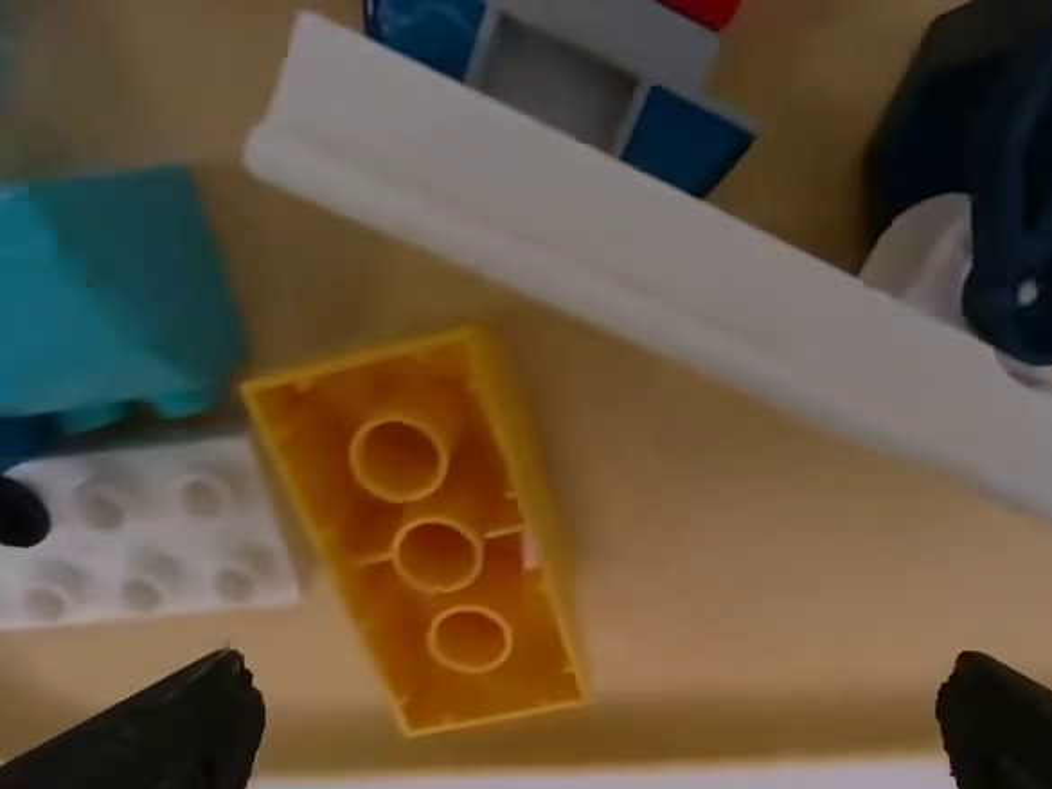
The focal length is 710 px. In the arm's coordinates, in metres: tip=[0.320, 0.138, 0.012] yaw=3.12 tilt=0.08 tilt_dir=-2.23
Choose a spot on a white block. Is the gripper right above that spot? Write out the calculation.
White block: pixel (153, 531)
Spot straight below the gripper: (583, 550)
Error right in the image ≈ -0.074 m
Error up in the image ≈ 0.007 m
Image right, in the arm's axes = (cos(yaw), sin(yaw)) = (cos(3.12), sin(3.12)) = (-1.000, 0.022)
Image up, in the arm's axes = (-sin(yaw), cos(yaw)) = (-0.022, -1.000)
Move = error right · image right + error up · image up = -0.074 · (-1.000, 0.022) + 0.007 · (-0.022, -1.000) = (0.074, -0.009) m
Goal = tip + move = (0.320, 0.138) + (0.074, -0.009) = (0.394, 0.129) m
Distance to move = √(0.074² + (-0.009)²) = 0.075 m
Lined up (within 0.02 m)? 0.075 ≥ 0.02, so no
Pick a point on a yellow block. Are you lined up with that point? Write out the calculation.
Yellow block: pixel (428, 538)
Spot straight below the gripper: (583, 550)
Error right in the image ≈ -0.025 m
Error up in the image ≈ 0.010 m
Image right, in the arm's axes = (cos(yaw), sin(yaw)) = (cos(3.12), sin(3.12)) = (-1.000, 0.022)
Image up, in the arm's axes = (-sin(yaw), cos(yaw)) = (-0.022, -1.000)
Move = error right · image right + error up · image up = -0.025 · (-1.000, 0.022) + 0.010 · (-0.022, -1.000) = (0.025, -0.011) m
Goal = tip + move = (0.320, 0.138) + (0.025, -0.011) = (0.345, 0.127) m
Distance to move = √(0.025² + (-0.011)²) = 0.027 m
Lined up (within 0.02 m)? 0.027 ≥ 0.02, so no
